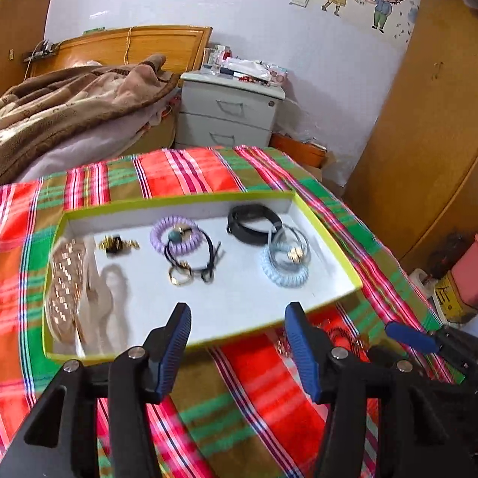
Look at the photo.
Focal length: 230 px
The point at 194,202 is 21 mm above the tabletop.
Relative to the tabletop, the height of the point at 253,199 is 21 mm.
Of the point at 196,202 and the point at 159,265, the point at 159,265 is lower.
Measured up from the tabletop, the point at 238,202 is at 18 mm.
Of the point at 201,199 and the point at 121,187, the point at 121,187 is lower.
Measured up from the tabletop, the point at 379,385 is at 116 mm.
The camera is 179 mm above the tabletop.
